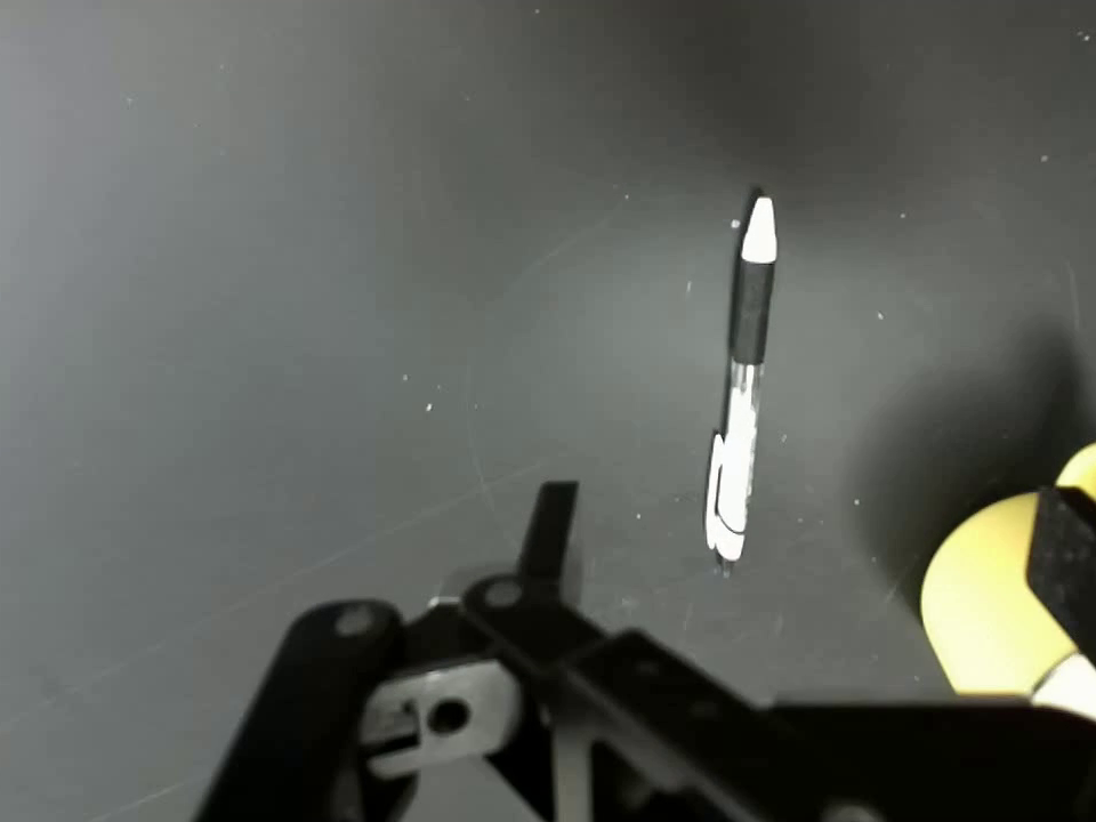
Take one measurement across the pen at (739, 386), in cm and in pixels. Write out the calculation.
Real size ≈ 14.1 cm
Opposite edges: (720, 569), (760, 194)
Apparent size = √((760 - 720)² + (569 - 194)²) = 377 px
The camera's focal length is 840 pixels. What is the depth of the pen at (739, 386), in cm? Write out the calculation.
Distance from the camera = focal length · real size / apparent size = 840 · 14.1 / 377 = 31.4 cm
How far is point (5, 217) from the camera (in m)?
0.257
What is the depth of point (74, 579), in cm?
30.8
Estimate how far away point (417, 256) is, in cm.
26.9
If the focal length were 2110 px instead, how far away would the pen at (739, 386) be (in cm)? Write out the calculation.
Distance from the camera = focal length · real size / apparent size = 2110 · 14.1 / 377 = 78.9 cm
